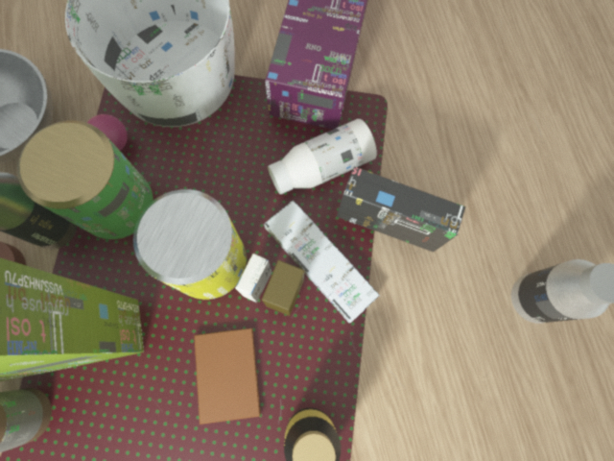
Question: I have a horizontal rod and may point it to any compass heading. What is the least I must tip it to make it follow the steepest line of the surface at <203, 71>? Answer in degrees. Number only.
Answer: 89

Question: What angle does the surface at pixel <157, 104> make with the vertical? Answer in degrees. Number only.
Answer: 4

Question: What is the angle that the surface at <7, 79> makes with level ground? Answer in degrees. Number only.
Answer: 48

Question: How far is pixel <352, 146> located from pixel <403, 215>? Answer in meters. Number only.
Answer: 0.091

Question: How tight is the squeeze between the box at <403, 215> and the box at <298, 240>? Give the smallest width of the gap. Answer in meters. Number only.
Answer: 0.025

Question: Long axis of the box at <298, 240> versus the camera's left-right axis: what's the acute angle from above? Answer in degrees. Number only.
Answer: 49

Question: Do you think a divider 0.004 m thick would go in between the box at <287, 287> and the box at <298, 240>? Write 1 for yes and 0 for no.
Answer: 1

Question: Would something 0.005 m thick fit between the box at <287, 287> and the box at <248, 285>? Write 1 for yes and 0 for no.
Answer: 1

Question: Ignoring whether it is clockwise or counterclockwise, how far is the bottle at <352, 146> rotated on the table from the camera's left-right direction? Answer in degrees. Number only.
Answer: 26

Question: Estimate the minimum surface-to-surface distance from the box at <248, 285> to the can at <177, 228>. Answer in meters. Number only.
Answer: 0.010

